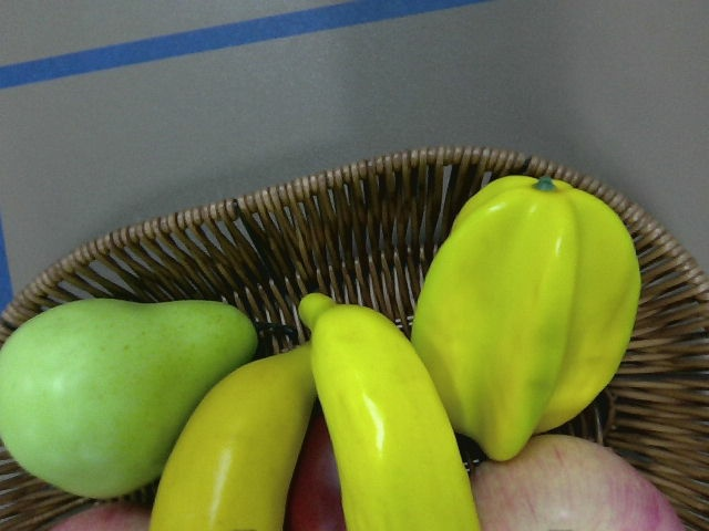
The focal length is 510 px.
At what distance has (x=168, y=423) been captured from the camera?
0.174 meters

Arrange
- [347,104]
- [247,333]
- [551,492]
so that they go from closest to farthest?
[551,492] → [247,333] → [347,104]

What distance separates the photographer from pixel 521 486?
0.164m

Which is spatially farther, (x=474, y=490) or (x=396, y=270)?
(x=396, y=270)

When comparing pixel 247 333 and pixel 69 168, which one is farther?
pixel 69 168

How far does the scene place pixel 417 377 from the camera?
0.155 meters

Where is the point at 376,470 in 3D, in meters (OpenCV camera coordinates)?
(0.006, 0.057, 0.141)

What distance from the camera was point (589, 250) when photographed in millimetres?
150

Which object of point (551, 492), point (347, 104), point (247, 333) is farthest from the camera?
point (347, 104)

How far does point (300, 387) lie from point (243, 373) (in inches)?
0.81

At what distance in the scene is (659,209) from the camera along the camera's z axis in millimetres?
223

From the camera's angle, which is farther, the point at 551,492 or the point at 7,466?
the point at 7,466

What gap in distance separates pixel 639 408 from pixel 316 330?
139 mm

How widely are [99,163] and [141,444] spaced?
0.440ft

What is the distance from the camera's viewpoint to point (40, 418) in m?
0.159

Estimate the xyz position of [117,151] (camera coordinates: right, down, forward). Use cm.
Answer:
(-10.9, -5.2, 23.4)

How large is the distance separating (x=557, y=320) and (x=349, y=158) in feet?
0.396

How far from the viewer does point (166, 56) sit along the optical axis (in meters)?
0.231

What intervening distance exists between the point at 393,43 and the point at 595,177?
0.349ft

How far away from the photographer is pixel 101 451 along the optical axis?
16.3cm

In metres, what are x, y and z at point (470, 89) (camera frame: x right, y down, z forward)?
(0.051, -0.077, 0.225)

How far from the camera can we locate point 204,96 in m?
0.231

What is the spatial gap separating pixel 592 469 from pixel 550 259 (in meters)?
0.073
